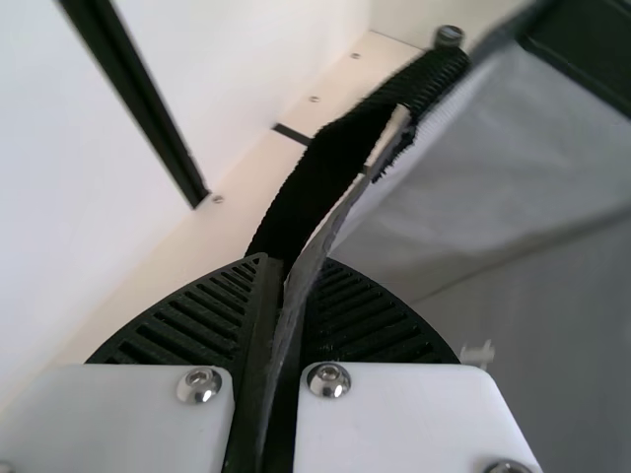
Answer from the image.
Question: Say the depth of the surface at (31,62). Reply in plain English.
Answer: Somewhere near 31.3 cm.

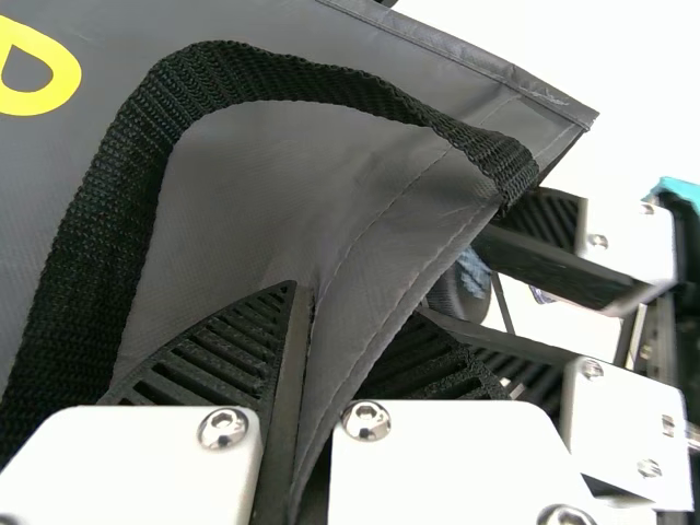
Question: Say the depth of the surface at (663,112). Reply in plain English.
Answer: Somewhere near 62.2 cm.

